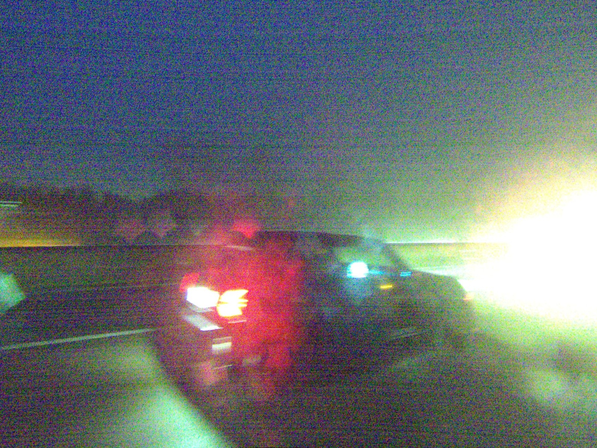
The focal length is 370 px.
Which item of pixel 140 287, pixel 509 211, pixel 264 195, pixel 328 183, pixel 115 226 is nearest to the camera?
pixel 140 287

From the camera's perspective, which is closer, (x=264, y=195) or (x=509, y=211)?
(x=509, y=211)

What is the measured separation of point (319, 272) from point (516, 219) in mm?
14032

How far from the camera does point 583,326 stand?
6008 millimetres

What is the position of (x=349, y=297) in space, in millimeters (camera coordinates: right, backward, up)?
(491, -3651, -700)

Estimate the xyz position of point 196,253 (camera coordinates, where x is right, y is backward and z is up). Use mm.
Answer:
(-918, -3227, -251)

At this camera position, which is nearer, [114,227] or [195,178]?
[114,227]

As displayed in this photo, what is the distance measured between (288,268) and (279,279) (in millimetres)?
127

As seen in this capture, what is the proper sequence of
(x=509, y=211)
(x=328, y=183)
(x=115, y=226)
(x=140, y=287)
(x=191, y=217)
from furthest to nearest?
(x=328, y=183)
(x=191, y=217)
(x=509, y=211)
(x=115, y=226)
(x=140, y=287)

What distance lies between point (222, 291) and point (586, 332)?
223 inches

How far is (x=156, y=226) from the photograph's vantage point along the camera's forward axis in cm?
345

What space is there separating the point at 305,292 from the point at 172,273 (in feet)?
4.01

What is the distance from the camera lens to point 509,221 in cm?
1558

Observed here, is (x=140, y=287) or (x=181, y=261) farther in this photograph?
(x=181, y=261)

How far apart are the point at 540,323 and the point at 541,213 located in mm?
10762

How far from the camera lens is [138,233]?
9.65 feet

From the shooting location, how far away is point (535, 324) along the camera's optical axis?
607 centimetres

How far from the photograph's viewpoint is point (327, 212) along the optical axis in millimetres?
50291

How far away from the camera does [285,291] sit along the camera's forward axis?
10.8 feet

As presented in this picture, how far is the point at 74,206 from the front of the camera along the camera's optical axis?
19.6 metres

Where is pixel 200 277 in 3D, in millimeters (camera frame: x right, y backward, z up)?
(-917, -3363, -478)

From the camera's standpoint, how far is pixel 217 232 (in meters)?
3.39

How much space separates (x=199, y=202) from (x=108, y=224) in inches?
1512
